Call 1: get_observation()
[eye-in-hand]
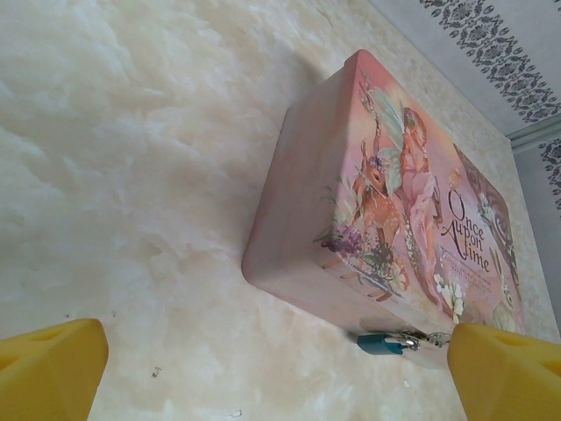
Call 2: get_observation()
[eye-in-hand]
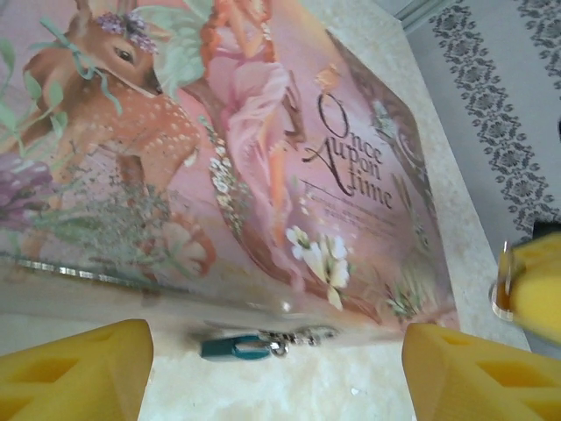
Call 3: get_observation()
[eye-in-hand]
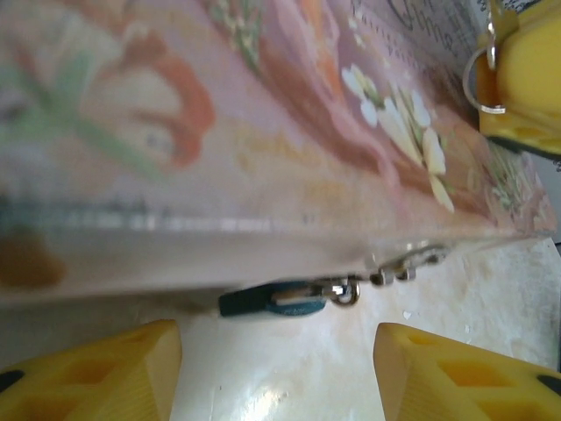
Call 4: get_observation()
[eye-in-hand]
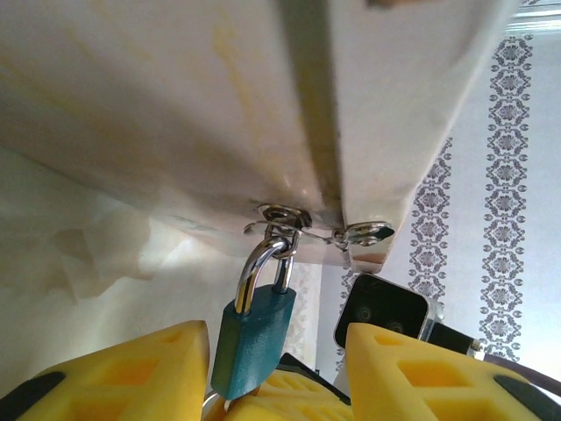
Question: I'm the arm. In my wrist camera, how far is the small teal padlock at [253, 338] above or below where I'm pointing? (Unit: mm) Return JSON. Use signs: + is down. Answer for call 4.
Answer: {"down_mm": -4}

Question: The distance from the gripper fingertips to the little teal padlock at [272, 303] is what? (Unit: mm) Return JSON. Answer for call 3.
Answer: {"answer_mm": 10}

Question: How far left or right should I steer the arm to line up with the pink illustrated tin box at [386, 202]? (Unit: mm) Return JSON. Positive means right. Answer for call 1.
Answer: {"right_mm": 67}

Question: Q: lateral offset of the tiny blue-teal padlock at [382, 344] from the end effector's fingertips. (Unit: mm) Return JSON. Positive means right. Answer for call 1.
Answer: {"right_mm": 77}

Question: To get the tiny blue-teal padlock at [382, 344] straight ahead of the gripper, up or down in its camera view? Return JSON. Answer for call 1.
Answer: {"answer": "down"}

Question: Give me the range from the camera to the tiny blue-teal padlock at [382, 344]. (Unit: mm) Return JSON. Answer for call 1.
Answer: {"answer_mm": 249}

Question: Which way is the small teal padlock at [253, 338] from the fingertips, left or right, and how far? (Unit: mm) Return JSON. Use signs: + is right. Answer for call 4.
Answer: {"right_mm": -6}

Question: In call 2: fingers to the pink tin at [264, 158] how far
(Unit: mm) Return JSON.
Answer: {"answer_mm": 68}

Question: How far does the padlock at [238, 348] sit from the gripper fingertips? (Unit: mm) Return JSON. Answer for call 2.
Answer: {"answer_mm": 64}

